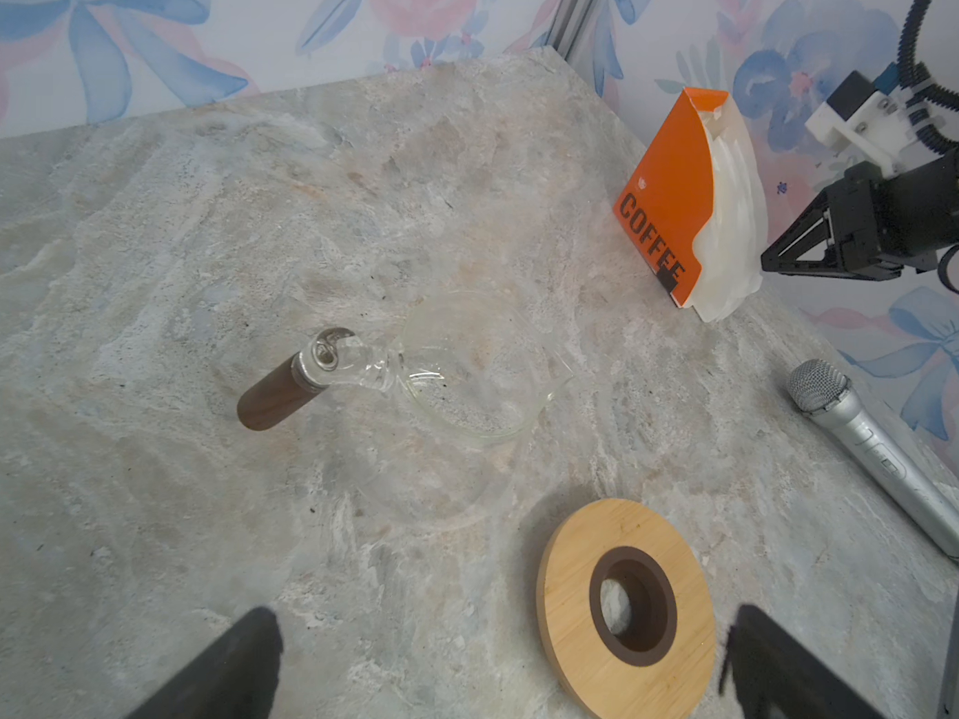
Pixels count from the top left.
(1) How far away along the pointing direction is the brown handle from the gripper fingertips?
A. 41 mm
B. 131 mm
C. 73 mm
Solution: B.
(2) Is the brown handle left or right of the gripper, and by how much?
A. right 105 mm
B. left 105 mm
Solution: B.
